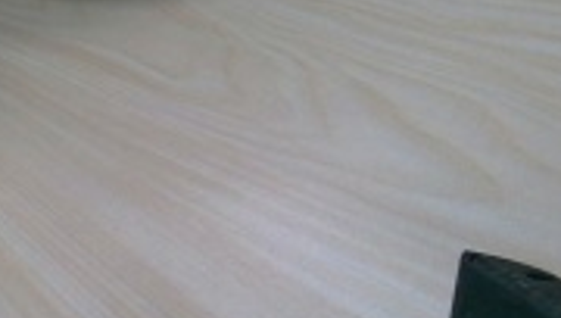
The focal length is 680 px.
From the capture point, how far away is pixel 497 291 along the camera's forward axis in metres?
0.092

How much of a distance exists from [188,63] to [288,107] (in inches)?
2.09

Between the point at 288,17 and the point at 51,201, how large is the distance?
11.6 cm

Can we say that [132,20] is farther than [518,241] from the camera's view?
Yes

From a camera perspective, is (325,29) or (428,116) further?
(325,29)

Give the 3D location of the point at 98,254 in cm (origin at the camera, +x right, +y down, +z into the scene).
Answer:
(-6.0, 3.1, 21.6)

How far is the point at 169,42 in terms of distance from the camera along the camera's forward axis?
0.939ft

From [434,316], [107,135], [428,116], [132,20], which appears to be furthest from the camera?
[132,20]

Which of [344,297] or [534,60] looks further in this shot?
[534,60]

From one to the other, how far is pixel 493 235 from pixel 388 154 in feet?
0.136

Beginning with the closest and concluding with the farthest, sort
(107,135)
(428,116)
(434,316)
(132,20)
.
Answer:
(434,316) < (428,116) < (107,135) < (132,20)

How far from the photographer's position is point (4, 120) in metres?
0.279

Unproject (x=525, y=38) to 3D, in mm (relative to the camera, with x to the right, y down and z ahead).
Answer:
(74, -37, 238)

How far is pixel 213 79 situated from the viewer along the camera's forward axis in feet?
0.863

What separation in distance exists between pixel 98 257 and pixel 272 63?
3.84 inches

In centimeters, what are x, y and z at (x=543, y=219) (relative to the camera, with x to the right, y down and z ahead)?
(6.6, 1.6, 19.2)

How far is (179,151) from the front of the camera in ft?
0.789

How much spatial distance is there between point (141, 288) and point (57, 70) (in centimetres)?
13.4

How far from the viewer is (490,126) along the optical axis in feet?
0.712

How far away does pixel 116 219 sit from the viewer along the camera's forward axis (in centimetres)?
22.5

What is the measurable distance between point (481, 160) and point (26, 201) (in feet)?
0.506

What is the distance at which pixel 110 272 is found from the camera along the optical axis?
0.688ft

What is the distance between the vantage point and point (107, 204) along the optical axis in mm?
231
